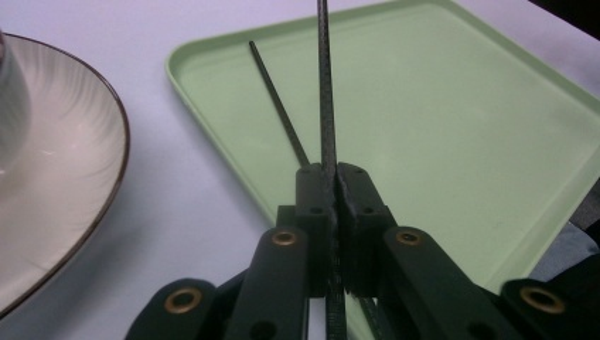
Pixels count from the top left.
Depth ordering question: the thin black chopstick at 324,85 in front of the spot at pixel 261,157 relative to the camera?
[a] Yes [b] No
a
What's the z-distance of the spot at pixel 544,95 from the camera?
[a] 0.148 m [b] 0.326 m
b
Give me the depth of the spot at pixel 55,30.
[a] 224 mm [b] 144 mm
a
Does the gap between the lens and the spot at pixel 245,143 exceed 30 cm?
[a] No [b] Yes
a
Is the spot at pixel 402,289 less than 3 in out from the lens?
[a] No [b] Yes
b
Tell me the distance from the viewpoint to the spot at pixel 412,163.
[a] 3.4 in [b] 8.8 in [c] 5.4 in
b
